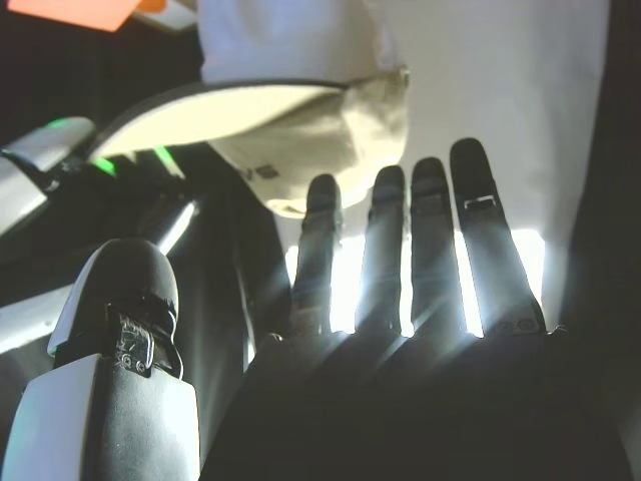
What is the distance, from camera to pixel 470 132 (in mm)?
531
